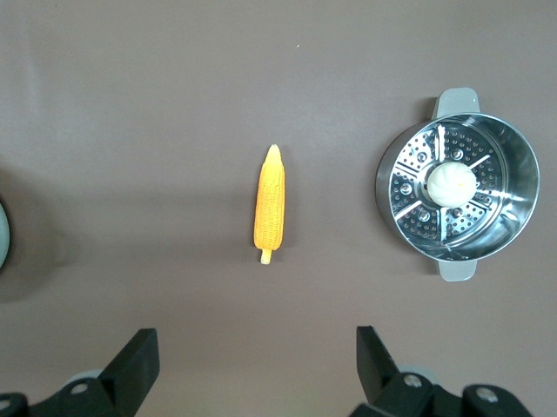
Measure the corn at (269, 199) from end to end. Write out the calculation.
True size ≈ 21.1 cm
Edge pixels: (266, 264), (273, 144)
Size in pixels = √((273 − 266)² + (264 − 144)²) = 120 px
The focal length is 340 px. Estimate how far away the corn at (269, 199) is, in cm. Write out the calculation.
Distance from the camera = focal length × true size ÷ size in pixels = 340 × 21.1 ÷ 120 = 59.8 cm
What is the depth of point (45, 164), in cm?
59.4
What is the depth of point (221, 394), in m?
0.662
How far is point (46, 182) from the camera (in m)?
0.598
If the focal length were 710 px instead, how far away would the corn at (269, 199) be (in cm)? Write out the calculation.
Distance from the camera = focal length × true size ÷ size in pixels = 710 × 21.1 ÷ 120 = 124.8 cm
